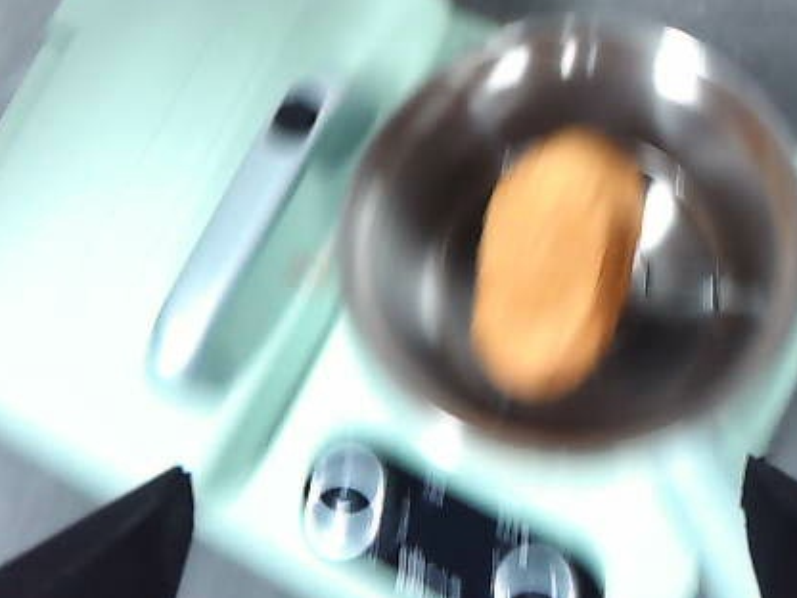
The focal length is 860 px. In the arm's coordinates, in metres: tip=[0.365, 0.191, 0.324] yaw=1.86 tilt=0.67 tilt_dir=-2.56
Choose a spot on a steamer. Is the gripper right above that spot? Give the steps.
Steamer: at (414, 240)
Spot straight below the gripper: (597, 513)
Error right in the image ~ -0.052 m
Error up in the image ~ 0.088 m
Image right, in the arm's axes = (cos(yaw), sin(yaw)) = (cos(1.86), sin(1.86)) = (-0.285, 0.958)
Image up, in the arm's axes = (-sin(yaw), cos(yaw)) = (-0.958, -0.285)
Move = error right * image right + error up * image up = -0.052 * (-0.285, 0.958) + 0.088 * (-0.958, -0.285) = (-0.069, -0.075) m
Goal = tip + move = (0.365, 0.191) + (-0.069, -0.075) = (0.296, 0.116) m
Distance to move = sqrt((-0.069)**2 + (-0.075)**2) = 0.102 m
Lined up (within 0.02 m)? 0.102 >= 0.02, so no
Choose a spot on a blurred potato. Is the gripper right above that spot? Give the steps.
Blurred potato: at (554, 261)
Spot straight below the gripper: (597, 513)
Error right in the image ~ -0.005 m
Error up in the image ~ 0.079 m
Image right, in the arm's axes = (cos(yaw), sin(yaw)) = (cos(1.86), sin(1.86)) = (-0.285, 0.958)
Image up, in the arm's axes = (-sin(yaw), cos(yaw)) = (-0.958, -0.285)
Move = error right * image right + error up * image up = -0.005 * (-0.285, 0.958) + 0.079 * (-0.958, -0.285) = (-0.074, -0.027) m
Goal = tip + move = (0.365, 0.191) + (-0.074, -0.027) = (0.291, 0.164) m
Distance to move = sqrt((-0.074)**2 + (-0.027)**2) = 0.079 m
Lined up (within 0.02 m)? 0.079 >= 0.02, so no
